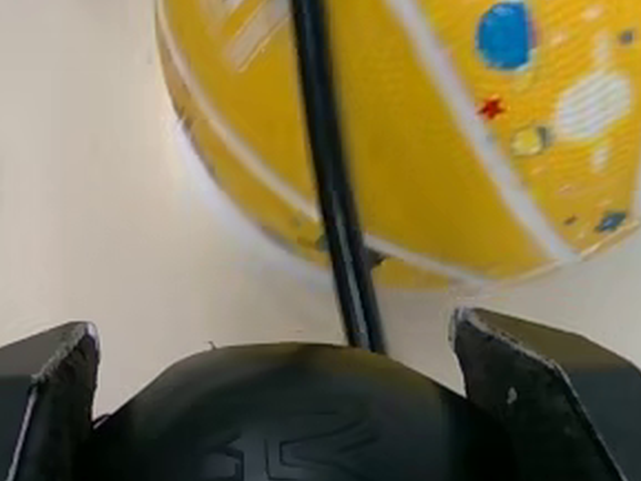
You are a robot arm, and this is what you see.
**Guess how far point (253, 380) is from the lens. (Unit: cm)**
8.2 cm

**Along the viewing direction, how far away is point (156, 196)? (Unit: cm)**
29.4 cm

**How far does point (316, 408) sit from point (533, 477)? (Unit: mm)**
21 mm

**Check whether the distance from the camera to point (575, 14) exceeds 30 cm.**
no

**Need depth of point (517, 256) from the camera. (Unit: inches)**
9.1 in

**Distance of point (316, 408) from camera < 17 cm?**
yes

